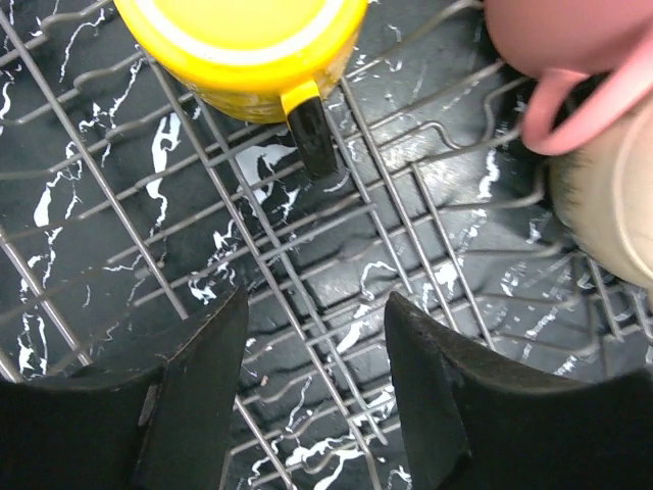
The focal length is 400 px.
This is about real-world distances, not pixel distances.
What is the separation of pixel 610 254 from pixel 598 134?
4.9cm

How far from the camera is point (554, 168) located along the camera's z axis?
18.6 centimetres

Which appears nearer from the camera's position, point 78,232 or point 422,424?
point 422,424

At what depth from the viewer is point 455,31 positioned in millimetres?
203

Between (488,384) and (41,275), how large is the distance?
270mm

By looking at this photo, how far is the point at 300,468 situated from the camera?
0.274m

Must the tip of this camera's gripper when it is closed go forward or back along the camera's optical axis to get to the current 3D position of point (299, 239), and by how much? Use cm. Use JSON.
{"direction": "forward", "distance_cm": 7.4}

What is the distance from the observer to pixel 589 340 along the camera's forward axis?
0.243 metres

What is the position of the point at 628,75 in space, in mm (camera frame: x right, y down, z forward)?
(101, -57, 130)

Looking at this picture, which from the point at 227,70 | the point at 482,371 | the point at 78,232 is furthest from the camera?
the point at 78,232

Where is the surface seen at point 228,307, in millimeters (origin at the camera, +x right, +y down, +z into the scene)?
(-28, 18, 122)

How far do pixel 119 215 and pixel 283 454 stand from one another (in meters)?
0.188

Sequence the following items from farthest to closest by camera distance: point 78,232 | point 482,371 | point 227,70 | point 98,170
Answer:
point 78,232, point 98,170, point 227,70, point 482,371

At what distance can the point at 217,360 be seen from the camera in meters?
0.108

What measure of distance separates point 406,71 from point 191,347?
0.181 m

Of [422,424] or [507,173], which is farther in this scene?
[507,173]

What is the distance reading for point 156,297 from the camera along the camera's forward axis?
9.72 inches

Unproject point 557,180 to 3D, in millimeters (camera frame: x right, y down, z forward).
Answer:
(109, -31, 181)

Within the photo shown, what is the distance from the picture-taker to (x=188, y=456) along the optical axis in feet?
0.281

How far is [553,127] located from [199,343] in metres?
0.208

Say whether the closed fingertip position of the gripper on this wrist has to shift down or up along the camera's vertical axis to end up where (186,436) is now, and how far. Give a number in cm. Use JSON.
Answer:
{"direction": "down", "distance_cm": 2.1}

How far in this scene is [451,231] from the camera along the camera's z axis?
0.228 m

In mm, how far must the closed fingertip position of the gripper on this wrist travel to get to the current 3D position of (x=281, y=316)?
101

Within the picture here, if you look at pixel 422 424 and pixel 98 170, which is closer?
pixel 422 424

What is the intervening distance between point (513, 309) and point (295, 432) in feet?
0.525

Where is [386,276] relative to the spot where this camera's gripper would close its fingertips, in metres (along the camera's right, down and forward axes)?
(0.041, -0.002, 0.087)

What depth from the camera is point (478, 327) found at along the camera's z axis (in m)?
0.242
